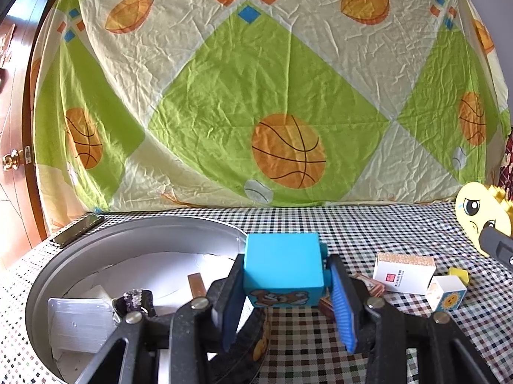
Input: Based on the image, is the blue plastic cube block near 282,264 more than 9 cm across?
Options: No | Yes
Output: No
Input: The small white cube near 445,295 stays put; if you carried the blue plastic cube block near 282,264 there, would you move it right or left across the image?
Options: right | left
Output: right
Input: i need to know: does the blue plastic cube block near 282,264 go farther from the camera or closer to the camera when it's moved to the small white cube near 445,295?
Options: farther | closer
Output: farther
